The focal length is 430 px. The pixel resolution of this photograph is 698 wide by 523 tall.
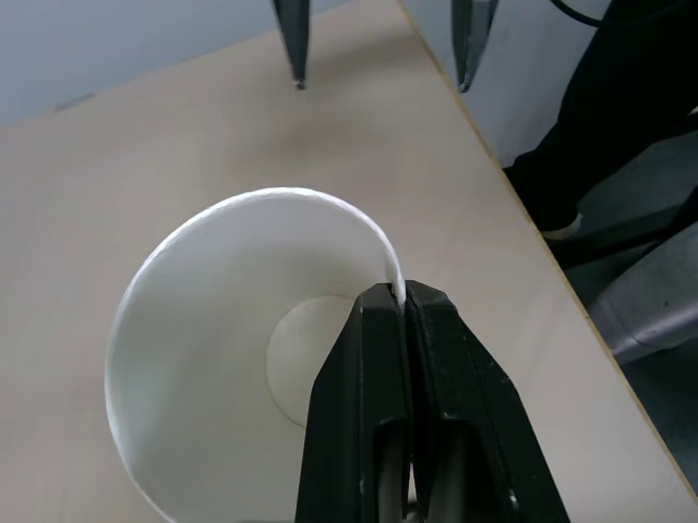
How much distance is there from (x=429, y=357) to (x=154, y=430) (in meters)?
0.062

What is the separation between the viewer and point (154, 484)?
0.263 feet

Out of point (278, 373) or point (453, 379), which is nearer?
point (453, 379)

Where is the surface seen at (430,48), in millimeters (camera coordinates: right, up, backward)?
(80, 216, -429)

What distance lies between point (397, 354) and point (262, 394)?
0.085 m

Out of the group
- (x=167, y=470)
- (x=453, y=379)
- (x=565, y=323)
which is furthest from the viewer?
(x=565, y=323)

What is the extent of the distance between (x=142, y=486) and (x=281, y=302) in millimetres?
72

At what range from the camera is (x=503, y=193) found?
13.49 inches

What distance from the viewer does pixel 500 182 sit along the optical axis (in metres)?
0.347

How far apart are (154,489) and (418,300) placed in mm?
61

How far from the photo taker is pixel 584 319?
28.7 centimetres

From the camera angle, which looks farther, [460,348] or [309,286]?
[309,286]

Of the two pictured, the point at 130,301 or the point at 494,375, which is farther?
the point at 130,301

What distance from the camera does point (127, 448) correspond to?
0.082 metres

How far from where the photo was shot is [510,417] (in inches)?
2.39

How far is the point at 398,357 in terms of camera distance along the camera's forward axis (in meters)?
0.067

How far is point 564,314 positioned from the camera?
291 mm

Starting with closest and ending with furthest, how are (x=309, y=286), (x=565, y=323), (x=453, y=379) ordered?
(x=453, y=379) → (x=309, y=286) → (x=565, y=323)

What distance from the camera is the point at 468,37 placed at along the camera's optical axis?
5.50 inches

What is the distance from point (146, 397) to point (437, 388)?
2.56 inches

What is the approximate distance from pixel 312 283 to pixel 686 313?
1.604 feet

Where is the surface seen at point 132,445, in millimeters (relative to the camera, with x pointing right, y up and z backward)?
(-43, -36, -83)

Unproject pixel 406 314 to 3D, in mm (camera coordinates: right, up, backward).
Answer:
(11, -10, -81)
